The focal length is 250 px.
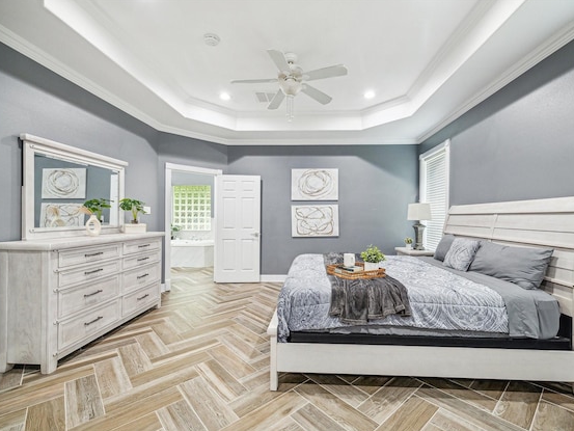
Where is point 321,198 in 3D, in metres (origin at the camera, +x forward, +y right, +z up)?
(4.80, 0.67, 0.31)

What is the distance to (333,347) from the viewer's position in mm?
1808

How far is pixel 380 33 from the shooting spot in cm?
238

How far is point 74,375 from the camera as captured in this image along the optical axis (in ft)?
6.79

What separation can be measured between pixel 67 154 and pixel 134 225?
3.43 feet

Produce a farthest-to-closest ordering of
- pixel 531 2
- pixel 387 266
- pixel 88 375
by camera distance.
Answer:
1. pixel 387 266
2. pixel 88 375
3. pixel 531 2

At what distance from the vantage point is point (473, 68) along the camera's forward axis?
2.40 metres

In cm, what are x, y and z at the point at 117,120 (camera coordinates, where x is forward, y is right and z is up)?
(347, -219, 123)

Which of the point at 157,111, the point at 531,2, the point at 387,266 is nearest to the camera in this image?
the point at 531,2

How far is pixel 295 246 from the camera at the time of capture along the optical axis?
486cm

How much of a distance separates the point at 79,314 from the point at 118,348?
1.54 feet

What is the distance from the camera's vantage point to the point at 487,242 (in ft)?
7.90

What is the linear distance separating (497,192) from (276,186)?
3.38 m

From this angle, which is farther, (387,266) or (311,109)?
(311,109)

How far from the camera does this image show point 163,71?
3.20 meters

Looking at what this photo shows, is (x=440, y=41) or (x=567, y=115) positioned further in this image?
(x=440, y=41)

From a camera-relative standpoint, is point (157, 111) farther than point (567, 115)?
Yes

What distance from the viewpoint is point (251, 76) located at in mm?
3207

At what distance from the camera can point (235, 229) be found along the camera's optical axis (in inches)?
188

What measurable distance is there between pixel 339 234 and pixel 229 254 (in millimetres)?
2094

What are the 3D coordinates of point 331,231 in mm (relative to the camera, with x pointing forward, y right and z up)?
(4781, 870, -298)

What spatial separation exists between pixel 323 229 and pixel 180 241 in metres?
4.04

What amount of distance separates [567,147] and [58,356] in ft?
14.4
